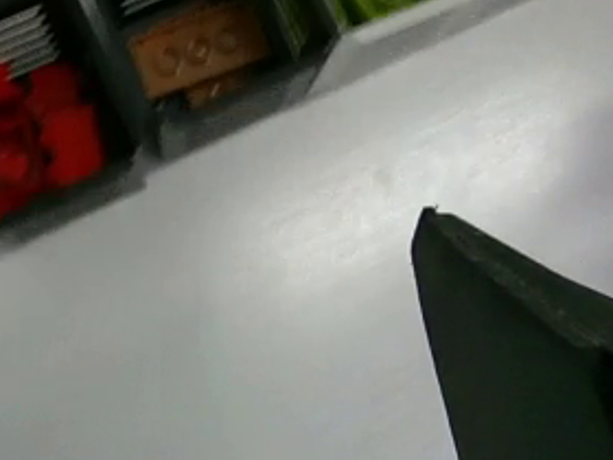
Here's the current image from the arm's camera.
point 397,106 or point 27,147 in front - Point 27,147.
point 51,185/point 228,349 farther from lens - Point 228,349.
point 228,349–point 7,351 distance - 10.5 cm.
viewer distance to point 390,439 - 42.9 cm.
